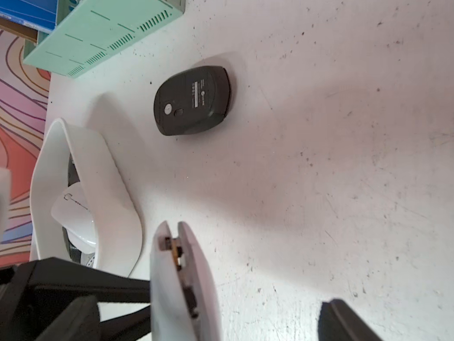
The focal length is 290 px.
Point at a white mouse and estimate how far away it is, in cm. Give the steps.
Location: (70, 209)
Opposite edges: (63, 191), (85, 254)
Apparent size = √((85 - 63)² + (254 - 191)²) = 67 px
Actual size ≈ 8.1 cm
Distance from the camera = focal length · actual size / apparent size = 290 · 8.1 / 67 = 35.1 cm
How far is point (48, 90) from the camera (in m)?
0.73
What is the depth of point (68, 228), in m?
0.34
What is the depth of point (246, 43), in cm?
27.9
